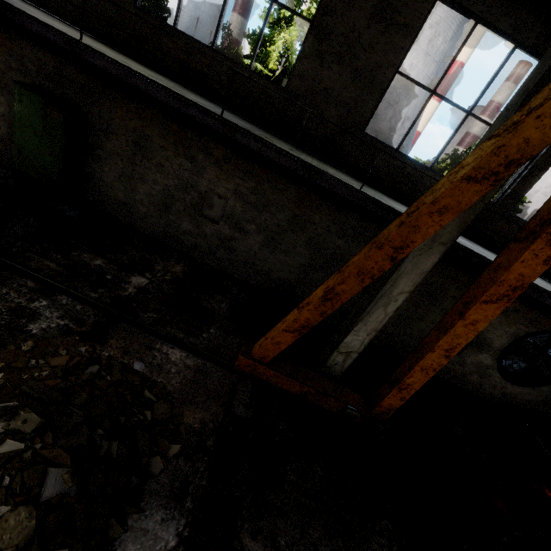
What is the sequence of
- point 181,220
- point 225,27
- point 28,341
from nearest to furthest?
point 28,341 < point 181,220 < point 225,27

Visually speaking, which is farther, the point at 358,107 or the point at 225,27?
the point at 225,27

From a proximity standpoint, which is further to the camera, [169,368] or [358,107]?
[358,107]

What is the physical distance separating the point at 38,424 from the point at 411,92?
7748 cm

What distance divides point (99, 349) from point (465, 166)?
5798 millimetres

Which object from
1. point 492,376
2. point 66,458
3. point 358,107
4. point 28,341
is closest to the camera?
point 66,458

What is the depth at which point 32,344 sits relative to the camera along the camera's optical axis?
14.1 feet

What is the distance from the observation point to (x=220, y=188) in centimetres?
742

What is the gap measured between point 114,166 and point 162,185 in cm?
138

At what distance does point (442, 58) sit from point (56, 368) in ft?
271

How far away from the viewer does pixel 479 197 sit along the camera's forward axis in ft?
9.14

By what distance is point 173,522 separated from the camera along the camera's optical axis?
3361 mm

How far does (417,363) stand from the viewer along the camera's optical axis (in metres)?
4.37

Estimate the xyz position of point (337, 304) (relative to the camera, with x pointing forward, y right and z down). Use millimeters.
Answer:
(4000, 894, 419)

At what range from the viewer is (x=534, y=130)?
2.39m

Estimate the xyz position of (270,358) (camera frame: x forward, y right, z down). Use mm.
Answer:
(5094, -88, 1536)

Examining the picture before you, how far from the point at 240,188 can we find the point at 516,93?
18.2 feet

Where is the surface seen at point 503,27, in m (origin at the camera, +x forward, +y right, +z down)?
(5.32, 4.39, -4.79)

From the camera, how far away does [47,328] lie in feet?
15.2

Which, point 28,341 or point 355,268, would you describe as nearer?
point 355,268

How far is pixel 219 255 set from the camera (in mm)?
8297

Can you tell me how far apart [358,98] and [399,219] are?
4.35m

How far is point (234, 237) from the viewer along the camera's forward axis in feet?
26.2
